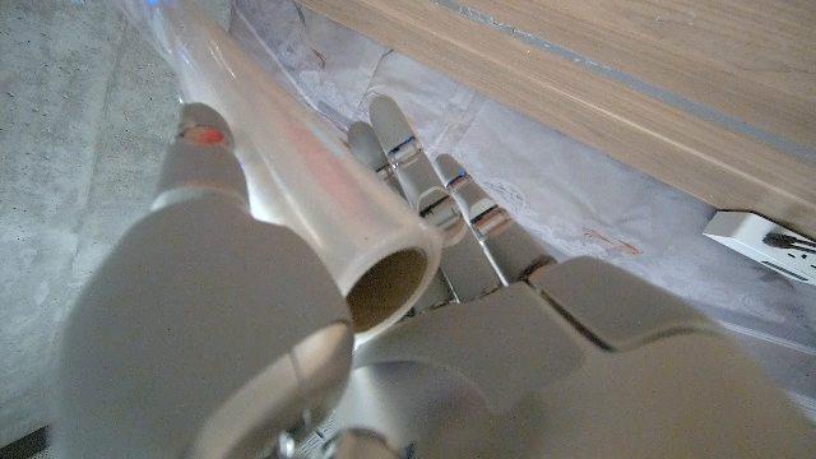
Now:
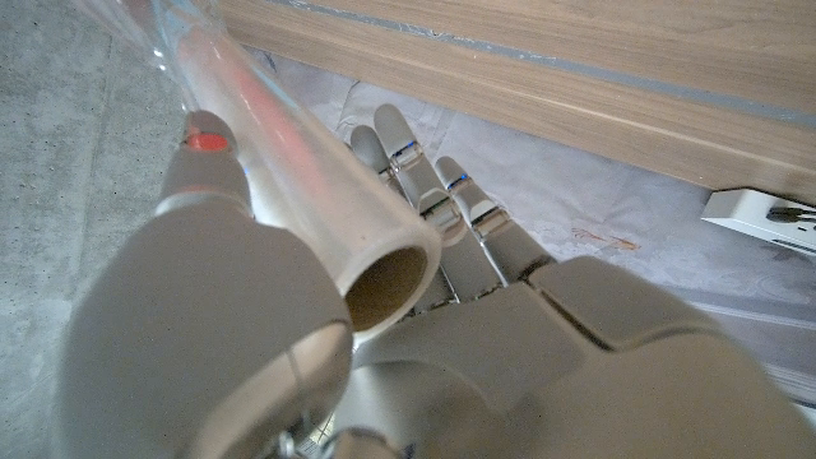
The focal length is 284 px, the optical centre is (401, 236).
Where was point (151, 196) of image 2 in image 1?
[161, 138]
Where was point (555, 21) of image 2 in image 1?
[623, 35]
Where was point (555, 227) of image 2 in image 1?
[567, 224]
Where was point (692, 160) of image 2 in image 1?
[709, 179]
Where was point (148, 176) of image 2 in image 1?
[160, 117]
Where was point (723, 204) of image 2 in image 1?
[725, 223]
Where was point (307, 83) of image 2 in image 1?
[338, 44]
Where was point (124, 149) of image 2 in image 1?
[138, 86]
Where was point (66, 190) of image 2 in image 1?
[78, 121]
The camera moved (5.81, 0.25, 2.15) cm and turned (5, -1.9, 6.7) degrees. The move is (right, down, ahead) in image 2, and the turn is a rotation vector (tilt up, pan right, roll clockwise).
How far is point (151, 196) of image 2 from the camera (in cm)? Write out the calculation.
In image 1: (161, 138)
Lens distortion: small
Corrected for the turn = (161, 138) rotated by (-5, 1.9, -6.7) degrees = (174, 194)
Shift in x = 174 − 151 = 23 px
Pixels from centre = 174 − 401 = -227 px
Depth = (focal length × move right − pixels from centre × move ahead) / shift = (284 × 5.81 − (-227) × 2.15) / 23 = (1650.04 − (-488.05)) / 23 = 2138.09 / 23 = 93.0 cm
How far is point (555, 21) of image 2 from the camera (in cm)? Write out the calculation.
In image 1: (623, 35)
Lens distortion: small, but non-square pixels can throw off triangulation
Depth by eye ≈ 24.3 cm
